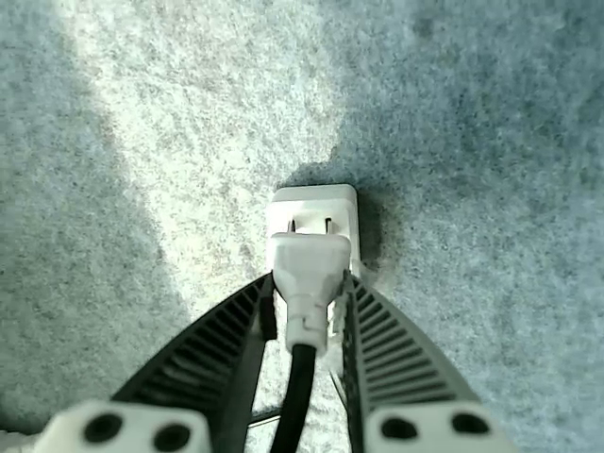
Operator: Measure the straight-line distance from point (403, 394) to the white two-prong plug at (308, 268).
a: 23mm
b: 48mm
c: 11mm
Robot: b
Operator: If I'm looking through this camera, how far away is the white two-prong plug at (308, 268)?
a: 175mm
b: 122mm
Robot: b
Operator: Give me the range from the camera to the white outlet socket at (315, 209).
a: 136mm
b: 84mm
Robot: a
Operator: For point (592, 55) and point (403, 394), how much farther from the camera is the first?
a: 8mm
b: 87mm
c: 18mm
d: 40mm
Robot: d
Operator: Does the camera see point (146, 375) at a greater distance than point (20, 99)?
a: Yes
b: No
Robot: b
Operator: Point (528, 258) — depth?
a: 58mm
b: 148mm
c: 37mm
d: 93mm
Robot: b
Operator: At what distance from the camera does point (417, 47) appear?
a: 234mm
b: 130mm
Robot: b
Operator: How far away does point (221, 121) sit from the point where this was shot?
a: 102mm
b: 215mm
c: 148mm
Robot: c
